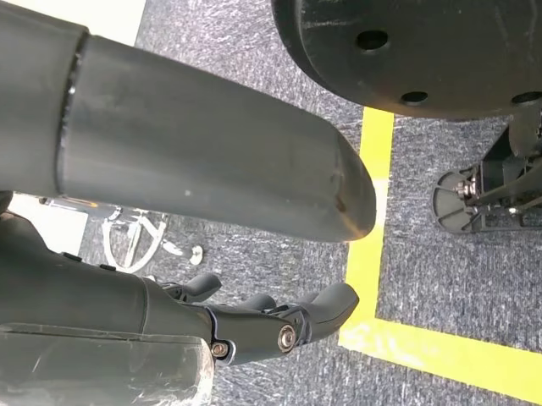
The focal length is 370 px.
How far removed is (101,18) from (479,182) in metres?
1.554

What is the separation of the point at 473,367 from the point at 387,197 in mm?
301

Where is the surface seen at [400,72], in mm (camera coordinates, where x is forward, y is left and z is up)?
(109, -38, 38)

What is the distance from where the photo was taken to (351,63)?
107 mm

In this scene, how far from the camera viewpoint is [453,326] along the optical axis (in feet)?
1.857

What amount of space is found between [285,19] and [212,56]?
116.2 centimetres

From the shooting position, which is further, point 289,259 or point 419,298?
point 289,259

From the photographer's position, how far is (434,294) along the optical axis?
23.34 inches

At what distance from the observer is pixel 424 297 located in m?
0.602

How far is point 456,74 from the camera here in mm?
107

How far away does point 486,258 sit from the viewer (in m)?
0.559

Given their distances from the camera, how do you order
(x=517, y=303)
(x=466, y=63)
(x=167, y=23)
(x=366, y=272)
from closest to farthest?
(x=466, y=63), (x=517, y=303), (x=366, y=272), (x=167, y=23)

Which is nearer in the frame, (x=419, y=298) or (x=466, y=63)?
(x=466, y=63)

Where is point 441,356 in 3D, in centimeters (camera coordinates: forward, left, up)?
(56.5, -26.3, -23.7)

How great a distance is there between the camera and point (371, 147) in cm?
72.6

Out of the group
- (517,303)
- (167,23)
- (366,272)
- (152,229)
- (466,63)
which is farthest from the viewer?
(167,23)

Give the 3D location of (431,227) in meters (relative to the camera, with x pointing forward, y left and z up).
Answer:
(0.620, -0.269, -0.041)

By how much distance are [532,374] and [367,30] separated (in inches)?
23.06

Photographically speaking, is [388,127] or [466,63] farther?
[388,127]

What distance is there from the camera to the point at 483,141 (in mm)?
600

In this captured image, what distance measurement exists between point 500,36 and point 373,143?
65.4cm

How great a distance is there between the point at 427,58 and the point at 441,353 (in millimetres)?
583

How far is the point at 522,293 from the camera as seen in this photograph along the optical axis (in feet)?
1.715
